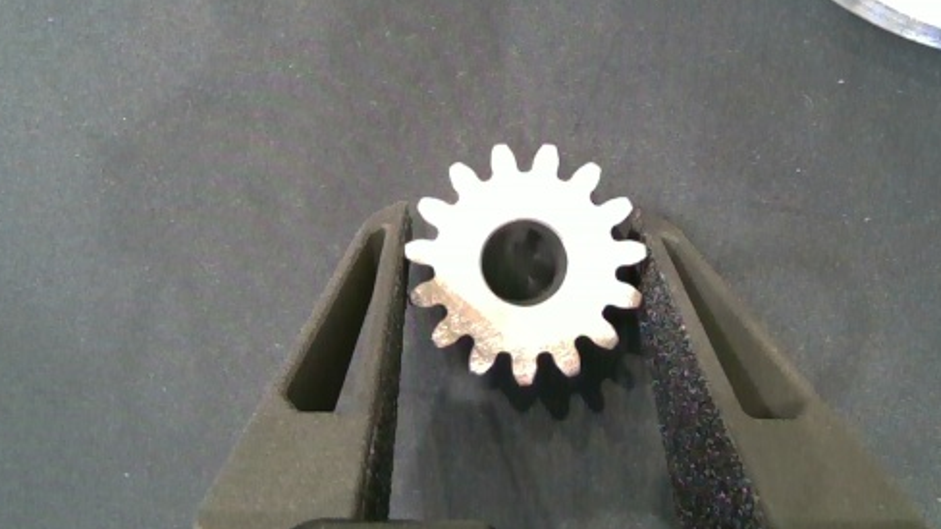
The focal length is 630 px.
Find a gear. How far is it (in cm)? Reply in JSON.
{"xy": [525, 255], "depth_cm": 13.1}
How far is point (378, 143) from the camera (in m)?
0.139
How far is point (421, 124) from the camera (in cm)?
13.8
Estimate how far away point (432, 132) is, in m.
0.138
